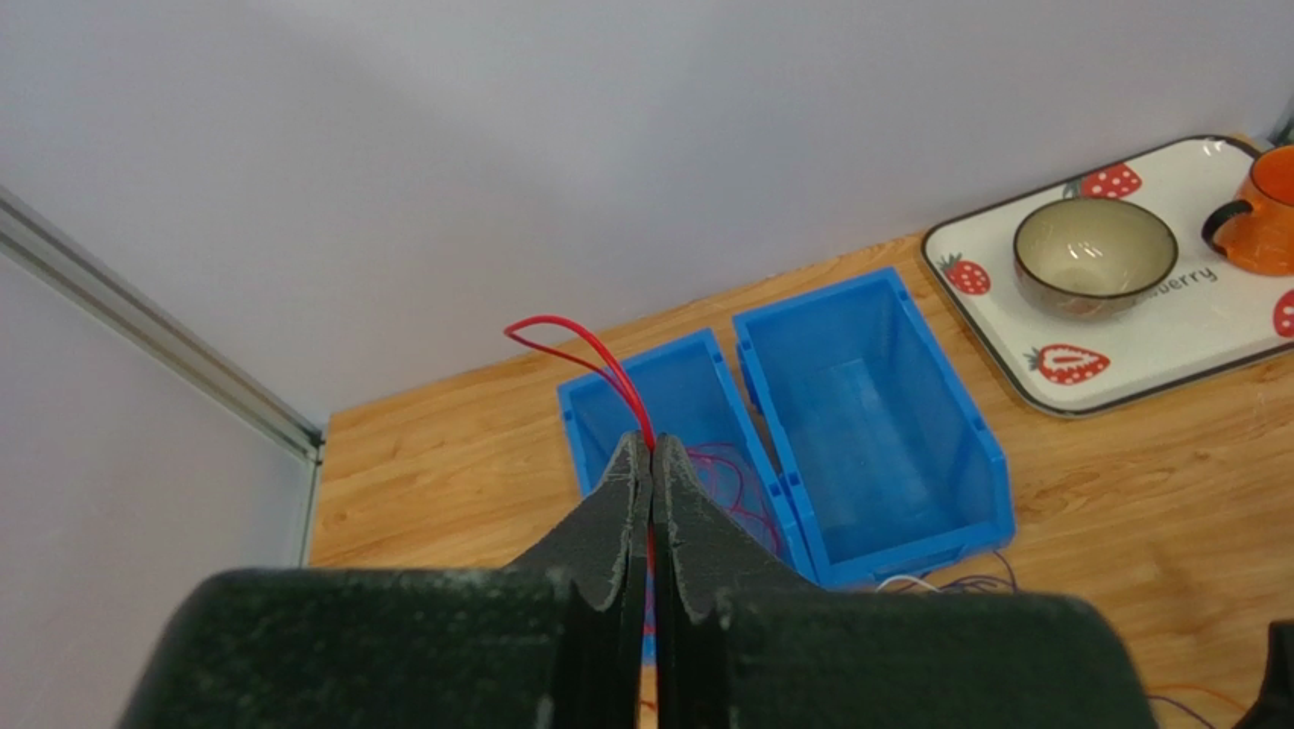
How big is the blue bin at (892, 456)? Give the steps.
Real size ≈ 24.8 cm
Opposite edges: (826, 289), (930, 569)
Size in the image = sqrt((930 - 826)^2 + (569 - 289)^2) = 299 px
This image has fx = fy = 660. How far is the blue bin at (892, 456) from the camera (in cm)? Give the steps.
Depth = focal length * real size / size in the image = 660 * 24.8 / 299 = 54.7 cm
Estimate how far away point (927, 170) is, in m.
0.681
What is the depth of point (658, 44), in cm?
52.9
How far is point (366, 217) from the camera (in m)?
0.606
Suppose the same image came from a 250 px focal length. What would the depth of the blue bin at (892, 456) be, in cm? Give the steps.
Depth = focal length * real size / size in the image = 250 * 24.8 / 299 = 20.7 cm
